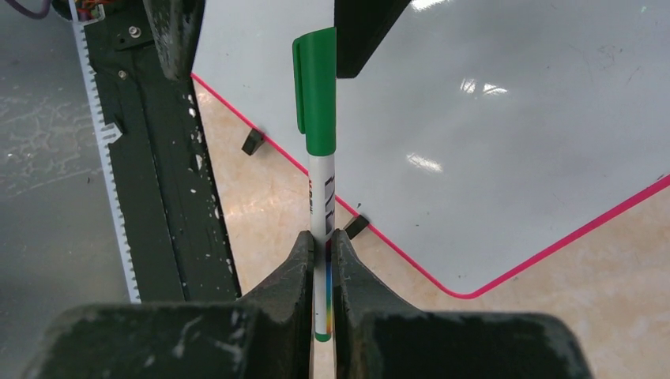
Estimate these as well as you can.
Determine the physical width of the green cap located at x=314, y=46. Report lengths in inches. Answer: About 0.5 inches across.
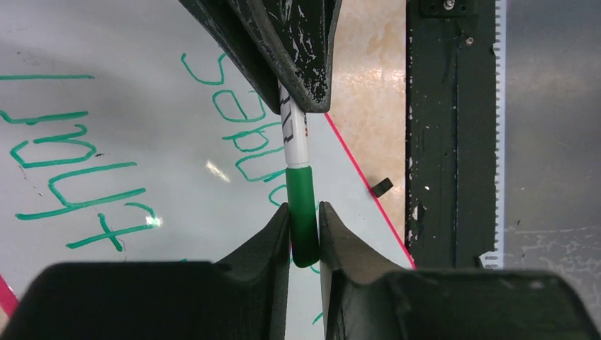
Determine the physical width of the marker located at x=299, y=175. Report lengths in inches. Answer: About 0.4 inches across.
